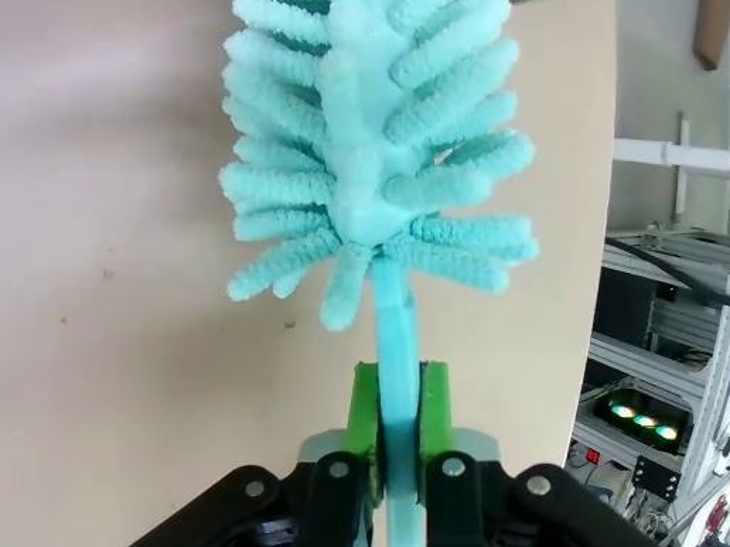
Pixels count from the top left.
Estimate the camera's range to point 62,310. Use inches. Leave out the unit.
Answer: 7.0
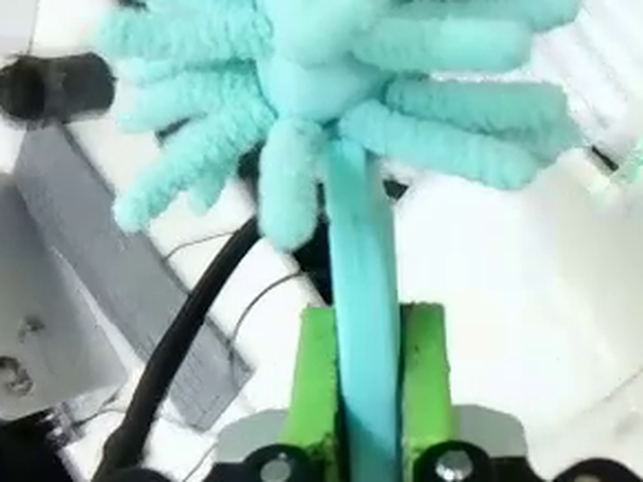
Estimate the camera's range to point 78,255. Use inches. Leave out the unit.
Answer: 38.8
